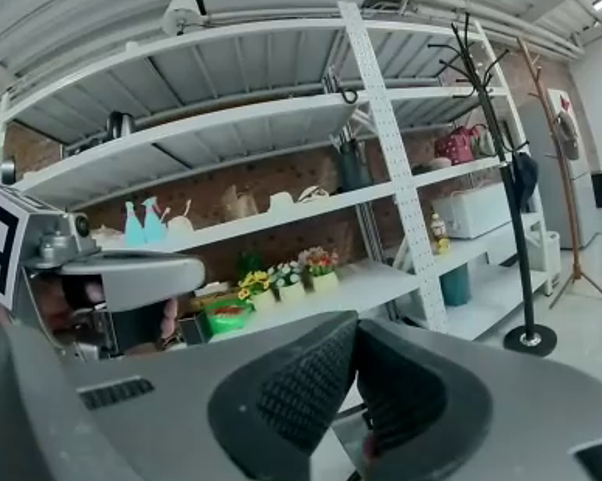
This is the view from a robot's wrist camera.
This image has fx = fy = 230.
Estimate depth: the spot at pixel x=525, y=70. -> 1625 mm
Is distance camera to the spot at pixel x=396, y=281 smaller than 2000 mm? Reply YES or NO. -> YES
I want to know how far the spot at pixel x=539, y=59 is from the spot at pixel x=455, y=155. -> 3378 mm
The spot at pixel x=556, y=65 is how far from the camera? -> 1659 mm
